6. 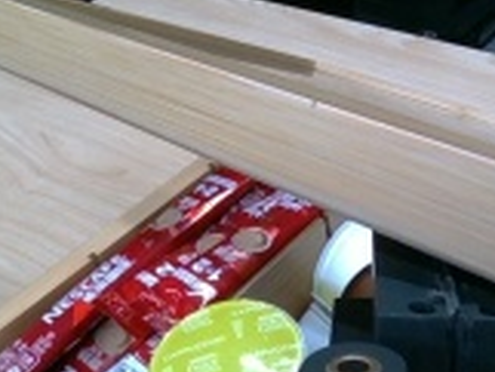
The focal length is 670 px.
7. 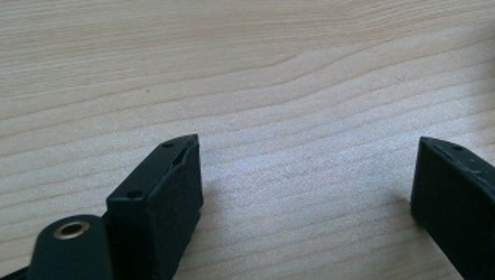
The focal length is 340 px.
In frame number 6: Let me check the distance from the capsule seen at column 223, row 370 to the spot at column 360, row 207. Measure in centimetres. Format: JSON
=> {"result_cm": 14.1}
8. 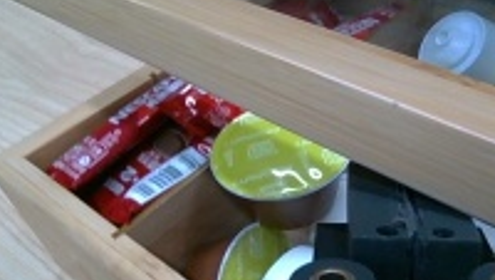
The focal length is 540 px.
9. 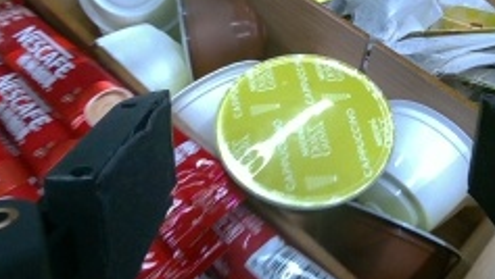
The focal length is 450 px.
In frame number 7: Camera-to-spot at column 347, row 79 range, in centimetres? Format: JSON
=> {"result_cm": 12.8}
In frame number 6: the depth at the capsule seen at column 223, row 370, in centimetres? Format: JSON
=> {"result_cm": 21.7}
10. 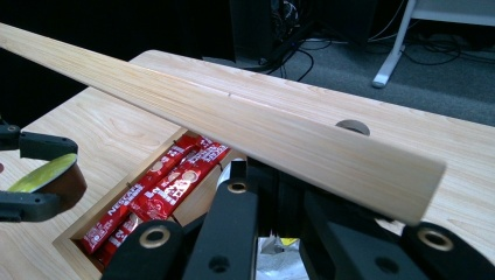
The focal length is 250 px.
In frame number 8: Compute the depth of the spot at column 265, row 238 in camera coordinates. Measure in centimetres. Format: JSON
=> {"result_cm": 20.4}
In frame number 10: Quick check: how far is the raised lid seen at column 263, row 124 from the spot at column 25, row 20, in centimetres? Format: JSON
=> {"result_cm": 116.6}
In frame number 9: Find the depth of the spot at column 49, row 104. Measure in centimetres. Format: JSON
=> {"result_cm": 15.4}
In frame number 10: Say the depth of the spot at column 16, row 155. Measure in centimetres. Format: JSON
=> {"result_cm": 44.1}
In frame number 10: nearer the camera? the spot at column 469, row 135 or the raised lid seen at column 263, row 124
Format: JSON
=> {"result": "raised lid seen at column 263, row 124"}
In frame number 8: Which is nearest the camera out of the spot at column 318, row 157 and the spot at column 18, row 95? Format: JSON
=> {"result": "spot at column 318, row 157"}
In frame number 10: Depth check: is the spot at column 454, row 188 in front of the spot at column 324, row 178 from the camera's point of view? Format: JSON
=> {"result": false}
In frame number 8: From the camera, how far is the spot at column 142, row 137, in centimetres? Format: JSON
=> {"result_cm": 24.3}
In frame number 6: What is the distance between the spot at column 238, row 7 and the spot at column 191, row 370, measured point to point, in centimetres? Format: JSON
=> {"result_cm": 46.8}
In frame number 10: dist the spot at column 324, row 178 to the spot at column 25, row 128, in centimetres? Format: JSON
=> {"result_cm": 61.8}
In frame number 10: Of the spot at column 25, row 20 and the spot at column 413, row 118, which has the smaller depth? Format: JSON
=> {"result": "spot at column 413, row 118"}
